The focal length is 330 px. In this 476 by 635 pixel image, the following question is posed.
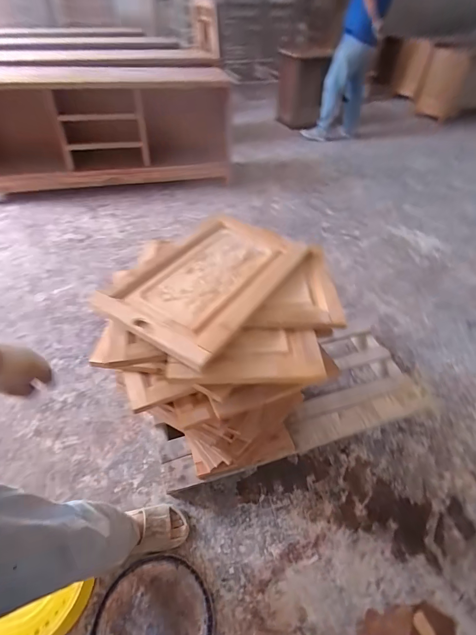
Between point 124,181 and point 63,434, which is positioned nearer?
point 63,434

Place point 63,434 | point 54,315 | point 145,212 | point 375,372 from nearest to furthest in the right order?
1. point 63,434
2. point 375,372
3. point 54,315
4. point 145,212

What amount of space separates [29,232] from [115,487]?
5.631 feet

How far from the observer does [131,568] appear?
91.3 cm

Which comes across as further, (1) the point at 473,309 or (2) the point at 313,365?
(1) the point at 473,309

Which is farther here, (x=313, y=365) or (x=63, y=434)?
(x=63, y=434)

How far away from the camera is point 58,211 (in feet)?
7.432

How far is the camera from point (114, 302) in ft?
2.387

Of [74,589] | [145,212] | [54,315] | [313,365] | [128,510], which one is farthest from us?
[145,212]

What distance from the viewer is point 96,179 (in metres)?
2.332

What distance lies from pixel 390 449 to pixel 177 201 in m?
2.068

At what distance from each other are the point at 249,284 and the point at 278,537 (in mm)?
765

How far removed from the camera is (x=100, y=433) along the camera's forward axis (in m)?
1.190

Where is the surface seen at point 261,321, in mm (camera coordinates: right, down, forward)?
(53, 10, 754)

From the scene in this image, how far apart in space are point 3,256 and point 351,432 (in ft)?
6.470

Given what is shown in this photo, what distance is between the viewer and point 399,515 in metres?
1.049

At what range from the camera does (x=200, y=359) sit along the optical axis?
63.1cm

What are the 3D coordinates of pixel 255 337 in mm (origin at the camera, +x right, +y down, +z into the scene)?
(38, 44, 727)

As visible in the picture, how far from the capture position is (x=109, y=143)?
2.230 meters

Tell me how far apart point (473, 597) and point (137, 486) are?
1019 millimetres

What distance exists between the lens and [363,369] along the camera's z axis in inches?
54.65

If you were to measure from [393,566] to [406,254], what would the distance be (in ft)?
5.433

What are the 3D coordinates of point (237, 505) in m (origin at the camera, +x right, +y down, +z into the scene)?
(-0.002, 0.595, 1.051)
